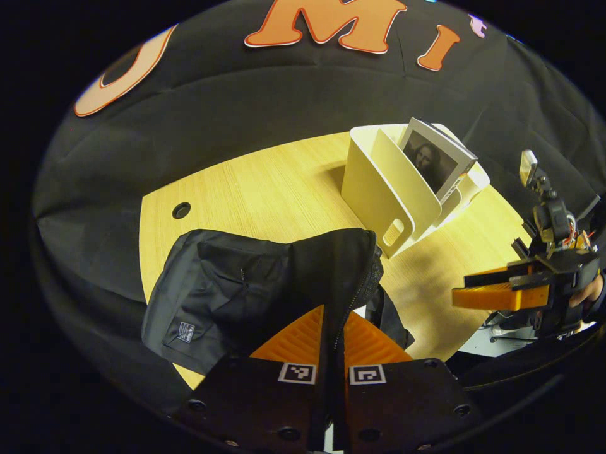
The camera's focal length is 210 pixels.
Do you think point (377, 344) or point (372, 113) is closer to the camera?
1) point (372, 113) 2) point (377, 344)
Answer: 2
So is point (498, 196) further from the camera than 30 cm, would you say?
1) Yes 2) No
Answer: 1
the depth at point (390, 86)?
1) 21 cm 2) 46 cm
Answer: 2
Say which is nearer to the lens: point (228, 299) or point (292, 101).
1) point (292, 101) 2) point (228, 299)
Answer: 2
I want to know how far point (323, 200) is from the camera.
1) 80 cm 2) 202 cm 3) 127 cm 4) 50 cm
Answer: 4
